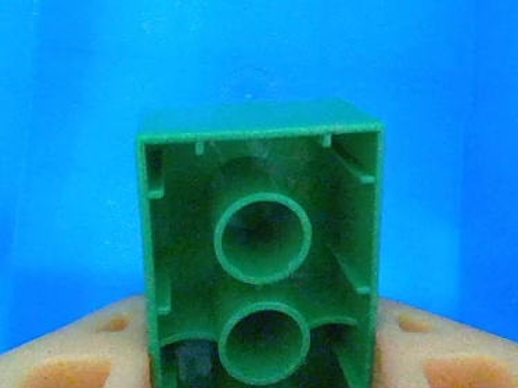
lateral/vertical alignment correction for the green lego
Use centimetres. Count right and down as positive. [+0, -3]
